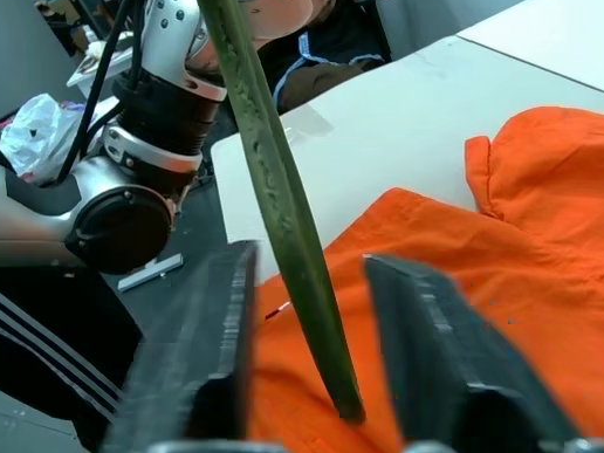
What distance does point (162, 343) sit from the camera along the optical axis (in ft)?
0.206

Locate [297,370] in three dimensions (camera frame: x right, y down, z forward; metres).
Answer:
(-0.002, 0.091, 0.292)

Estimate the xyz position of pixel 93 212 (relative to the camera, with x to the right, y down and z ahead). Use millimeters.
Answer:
(-124, -8, 269)

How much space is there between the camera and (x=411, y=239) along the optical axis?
345 millimetres

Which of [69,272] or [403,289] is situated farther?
[69,272]

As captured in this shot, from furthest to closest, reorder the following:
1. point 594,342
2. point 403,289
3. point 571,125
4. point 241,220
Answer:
point 241,220 > point 571,125 > point 594,342 > point 403,289

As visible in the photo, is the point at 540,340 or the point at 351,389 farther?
the point at 540,340

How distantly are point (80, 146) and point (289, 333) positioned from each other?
0.622ft

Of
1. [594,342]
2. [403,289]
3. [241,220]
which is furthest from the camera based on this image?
[241,220]

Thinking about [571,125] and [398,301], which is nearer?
[398,301]

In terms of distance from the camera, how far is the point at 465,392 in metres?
0.061

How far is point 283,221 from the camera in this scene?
0.299ft

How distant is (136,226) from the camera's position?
0.285 metres

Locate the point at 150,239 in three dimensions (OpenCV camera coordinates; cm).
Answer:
(-9.8, 0.8, 29.7)

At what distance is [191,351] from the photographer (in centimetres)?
6.2

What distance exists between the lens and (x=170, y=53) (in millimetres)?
260

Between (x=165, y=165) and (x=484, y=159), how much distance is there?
0.801ft

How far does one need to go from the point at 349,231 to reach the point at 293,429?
0.170 metres

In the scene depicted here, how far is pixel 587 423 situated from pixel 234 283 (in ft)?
0.714

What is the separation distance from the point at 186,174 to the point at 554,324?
234 millimetres

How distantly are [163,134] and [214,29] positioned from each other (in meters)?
0.195

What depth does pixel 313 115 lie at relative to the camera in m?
0.635

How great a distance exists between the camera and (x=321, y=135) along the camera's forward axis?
58.6cm
